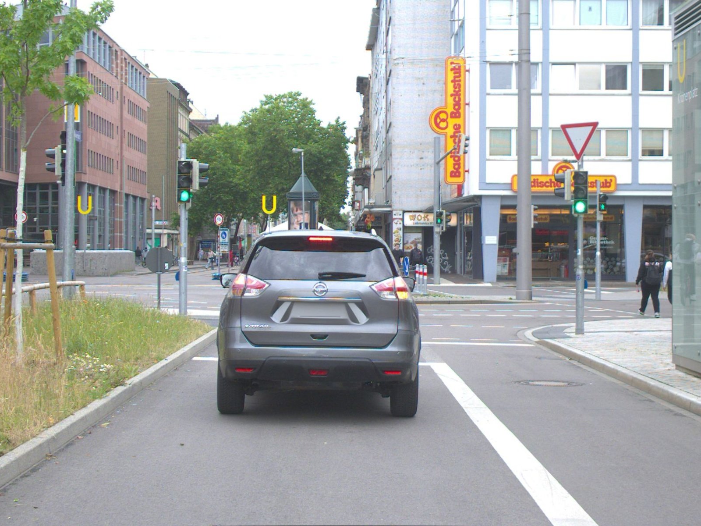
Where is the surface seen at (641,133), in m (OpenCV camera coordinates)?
(12.53, -5.52, 64.85)

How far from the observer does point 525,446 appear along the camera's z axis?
12061 millimetres

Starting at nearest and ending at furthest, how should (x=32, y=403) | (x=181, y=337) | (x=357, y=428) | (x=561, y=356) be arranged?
(x=32, y=403) < (x=357, y=428) < (x=181, y=337) < (x=561, y=356)

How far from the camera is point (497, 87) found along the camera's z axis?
64734 millimetres

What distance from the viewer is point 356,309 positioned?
12.5 metres

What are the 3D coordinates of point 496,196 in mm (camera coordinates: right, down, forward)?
(6310, -2861, 64947)

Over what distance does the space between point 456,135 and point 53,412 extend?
2207 inches

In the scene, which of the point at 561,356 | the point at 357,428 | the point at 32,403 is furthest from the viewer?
the point at 561,356

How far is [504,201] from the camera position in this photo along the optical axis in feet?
213

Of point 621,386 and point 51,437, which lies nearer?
point 51,437

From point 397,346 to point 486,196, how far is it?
52.8m

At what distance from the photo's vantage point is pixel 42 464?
10167 millimetres

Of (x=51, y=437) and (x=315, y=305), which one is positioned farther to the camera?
(x=315, y=305)

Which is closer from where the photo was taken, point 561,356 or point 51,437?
point 51,437

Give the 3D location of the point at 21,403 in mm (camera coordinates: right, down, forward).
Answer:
(-2651, 1126, 12082)

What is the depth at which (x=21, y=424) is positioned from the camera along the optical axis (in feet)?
37.1

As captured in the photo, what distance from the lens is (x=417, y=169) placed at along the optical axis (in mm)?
79105

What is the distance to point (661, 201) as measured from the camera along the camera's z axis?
2569 inches

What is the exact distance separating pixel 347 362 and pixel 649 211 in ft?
178

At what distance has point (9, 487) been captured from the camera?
30.2ft

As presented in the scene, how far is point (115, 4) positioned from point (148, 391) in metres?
4.48

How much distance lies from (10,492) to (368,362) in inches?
157

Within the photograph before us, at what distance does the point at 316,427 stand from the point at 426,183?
66.5m
